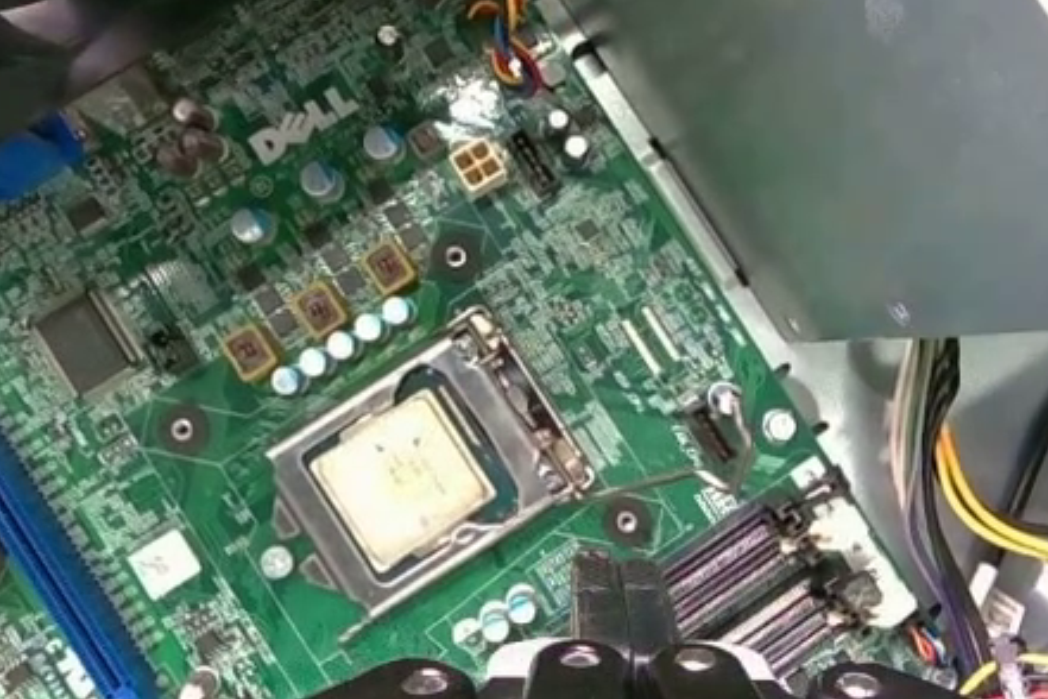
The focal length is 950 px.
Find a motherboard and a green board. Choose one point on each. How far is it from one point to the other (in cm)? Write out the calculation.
Motherboard: at (217, 424), depth ≈ 22.0 cm
Green board: at (614, 315), depth ≈ 22.9 cm
Gap across the image ≈ 9.7 cm
Depth gap = 22.9 − 22.0 = 0.9 cm
Total distance = √(gap across the image² + depth gap²) = √(9.7² + 0.9²) = 9.7 cm
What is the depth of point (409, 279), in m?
0.220
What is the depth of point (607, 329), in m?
0.228
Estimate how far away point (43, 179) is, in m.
0.219
